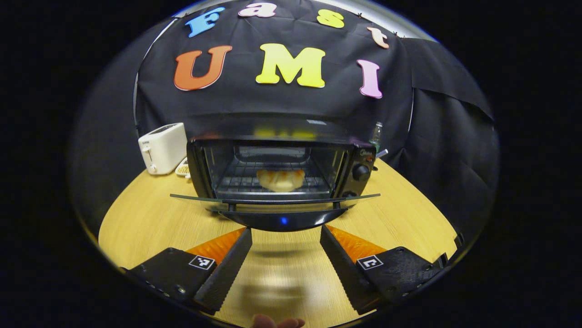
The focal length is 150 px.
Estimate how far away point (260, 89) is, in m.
0.56
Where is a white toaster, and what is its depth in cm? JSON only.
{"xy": [166, 139], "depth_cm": 33.3}
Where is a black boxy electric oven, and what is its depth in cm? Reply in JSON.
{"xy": [247, 145], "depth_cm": 19.8}
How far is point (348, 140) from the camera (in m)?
0.24
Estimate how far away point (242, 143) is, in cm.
19.6
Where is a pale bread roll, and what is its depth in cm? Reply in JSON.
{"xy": [282, 181], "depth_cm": 26.3}
